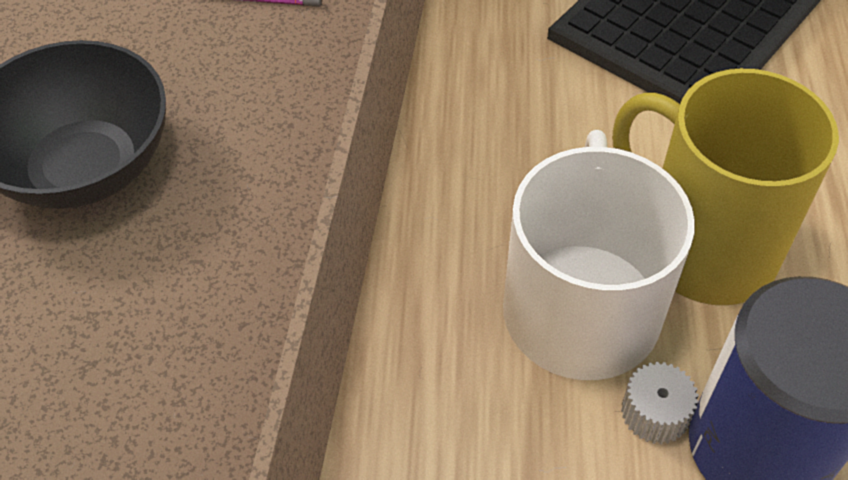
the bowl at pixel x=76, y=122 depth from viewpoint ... 0.668 meters.
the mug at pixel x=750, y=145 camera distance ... 0.593 meters.
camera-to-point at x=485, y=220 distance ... 0.630 meters.
